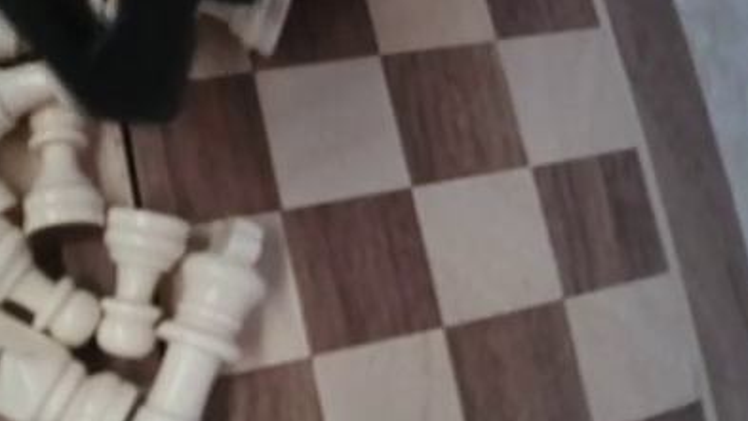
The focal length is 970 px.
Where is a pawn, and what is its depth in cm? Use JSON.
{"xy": [147, 242], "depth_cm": 17.8}
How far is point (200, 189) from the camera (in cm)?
19.8
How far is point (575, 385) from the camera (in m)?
0.20
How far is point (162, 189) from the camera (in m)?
0.20
